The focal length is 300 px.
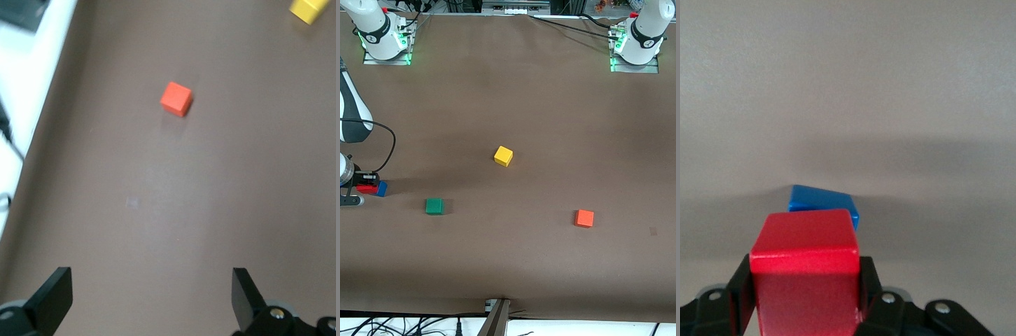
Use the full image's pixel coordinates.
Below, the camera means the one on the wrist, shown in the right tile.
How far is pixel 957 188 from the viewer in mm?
264

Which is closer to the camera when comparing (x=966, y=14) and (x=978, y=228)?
(x=966, y=14)

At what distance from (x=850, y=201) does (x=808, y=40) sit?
130 mm

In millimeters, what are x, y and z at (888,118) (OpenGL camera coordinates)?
(32, 41, -244)

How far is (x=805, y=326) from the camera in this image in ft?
0.464

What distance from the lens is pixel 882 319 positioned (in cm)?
10.2

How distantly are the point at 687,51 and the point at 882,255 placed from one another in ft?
0.768

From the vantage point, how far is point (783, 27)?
0.219 m

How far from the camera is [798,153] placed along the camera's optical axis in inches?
9.51

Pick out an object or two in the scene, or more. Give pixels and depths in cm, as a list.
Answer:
- blue block (823,203): 22.1 cm
- red block (807,273): 13.6 cm

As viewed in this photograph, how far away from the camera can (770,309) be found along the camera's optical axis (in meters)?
0.138

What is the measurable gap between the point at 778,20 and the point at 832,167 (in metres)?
0.122

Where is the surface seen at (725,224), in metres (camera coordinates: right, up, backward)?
(-0.105, -0.048, -0.248)

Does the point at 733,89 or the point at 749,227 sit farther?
the point at 749,227

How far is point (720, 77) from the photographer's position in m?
0.222

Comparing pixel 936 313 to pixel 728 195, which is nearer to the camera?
pixel 936 313

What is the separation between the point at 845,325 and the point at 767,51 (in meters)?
0.194

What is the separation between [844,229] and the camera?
0.157 m
